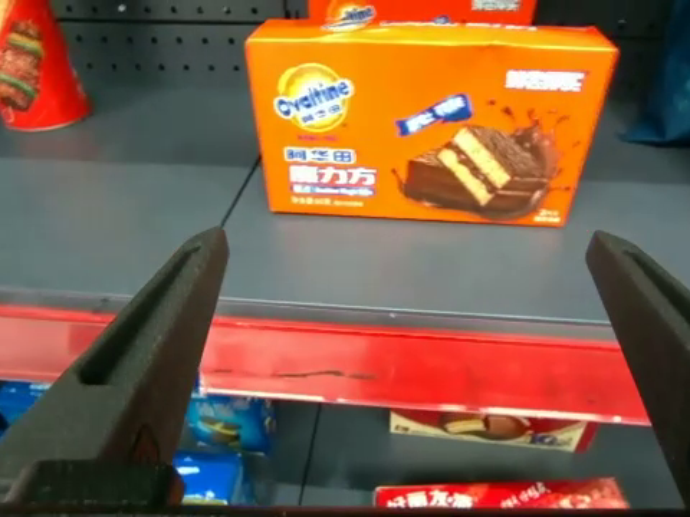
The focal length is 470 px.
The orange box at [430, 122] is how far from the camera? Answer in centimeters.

roughly 24.6 centimeters

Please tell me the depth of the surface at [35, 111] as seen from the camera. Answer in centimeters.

roughly 38.7 centimeters

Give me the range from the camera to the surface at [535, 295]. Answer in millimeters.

roughly 233 millimeters

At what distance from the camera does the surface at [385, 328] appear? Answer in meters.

roughly 0.232 meters

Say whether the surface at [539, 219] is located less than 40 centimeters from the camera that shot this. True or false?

true

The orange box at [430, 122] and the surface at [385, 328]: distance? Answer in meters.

roughly 0.110 meters

